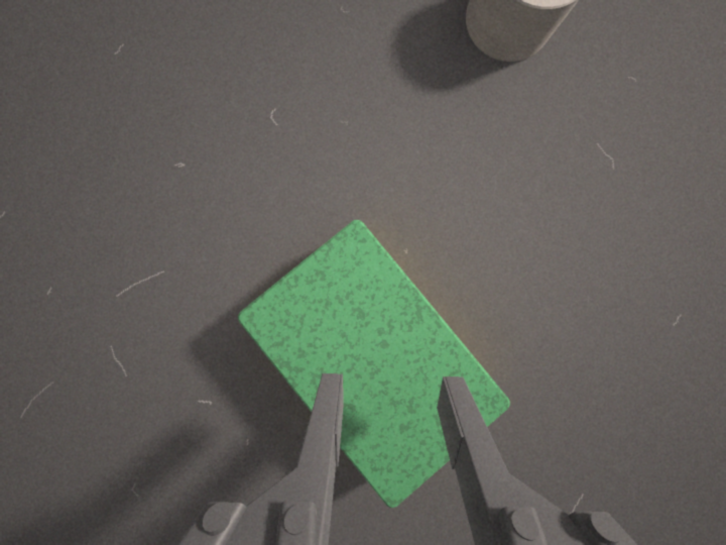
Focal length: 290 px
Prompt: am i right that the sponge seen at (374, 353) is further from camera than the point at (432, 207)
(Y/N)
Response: N

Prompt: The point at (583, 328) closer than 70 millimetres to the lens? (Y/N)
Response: N

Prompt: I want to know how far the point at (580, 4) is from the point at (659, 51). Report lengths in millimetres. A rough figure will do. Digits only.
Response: 49

